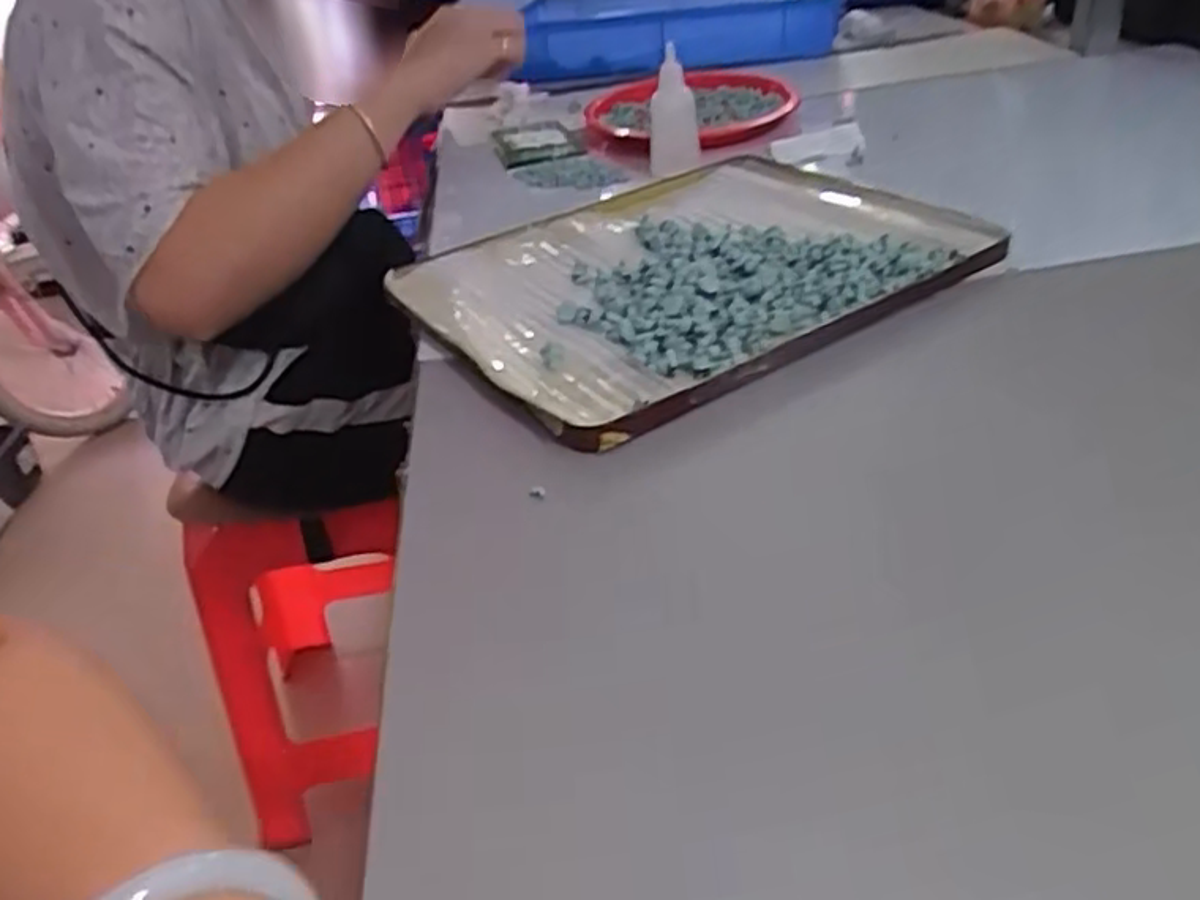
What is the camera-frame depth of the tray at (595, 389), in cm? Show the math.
Edge pixels: (500, 390), (1000, 225)
Real span across the view ~ 31.2 cm
Span in the image = sqrt((1000 - 500)**2 + (390 - 225)**2) = 527 px
Focal length ~ 950 px
Distance from the camera = focal length * real span / span in the image = 950 * 31.2 / 527 = 56.2 cm
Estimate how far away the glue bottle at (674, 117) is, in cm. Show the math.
Edge pixels: (672, 42), (672, 175)
Real span across the view ~ 9.7 cm
Span in the image = 175 - 42 = 133 px
Distance from the camera = focal length * real span / span in the image = 950 * 9.7 / 133 = 69.3 cm
